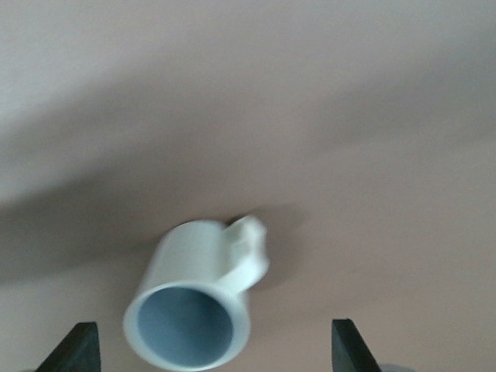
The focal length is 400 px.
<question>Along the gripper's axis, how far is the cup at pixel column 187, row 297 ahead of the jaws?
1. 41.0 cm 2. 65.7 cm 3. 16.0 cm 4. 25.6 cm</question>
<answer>3</answer>
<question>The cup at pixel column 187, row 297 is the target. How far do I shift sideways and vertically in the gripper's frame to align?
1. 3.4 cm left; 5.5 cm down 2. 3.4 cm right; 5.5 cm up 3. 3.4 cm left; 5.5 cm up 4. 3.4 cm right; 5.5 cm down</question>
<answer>1</answer>
